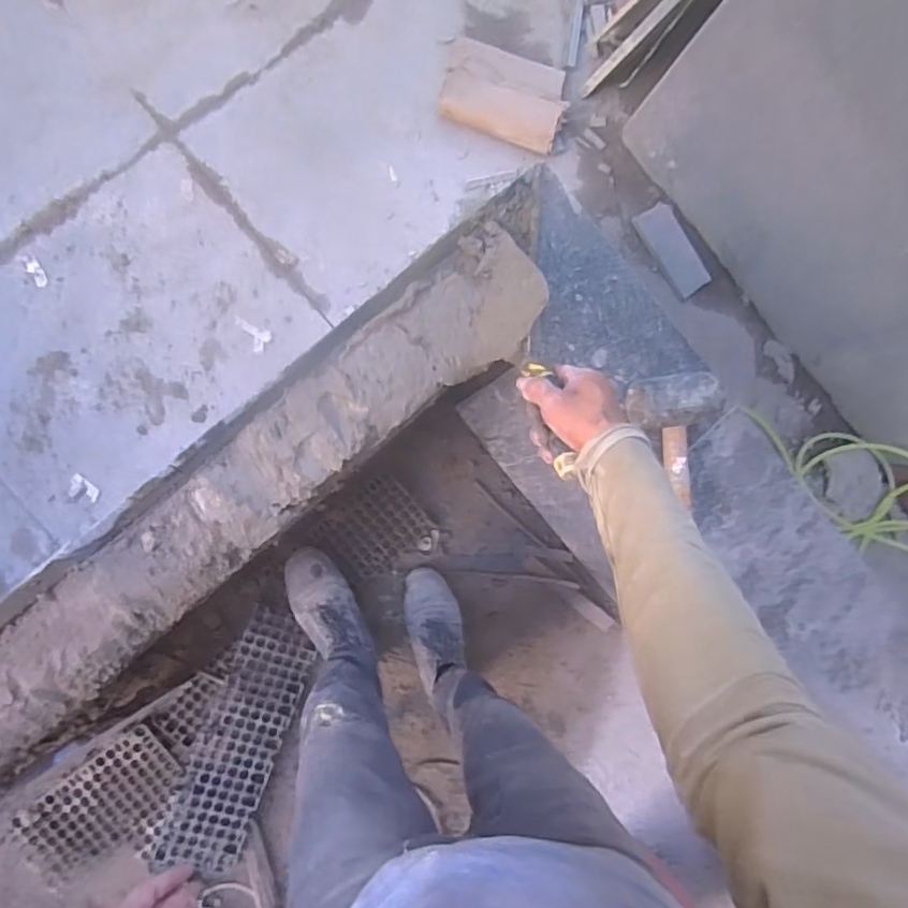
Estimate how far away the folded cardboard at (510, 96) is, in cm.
112.5
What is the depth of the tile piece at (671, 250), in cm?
117.6
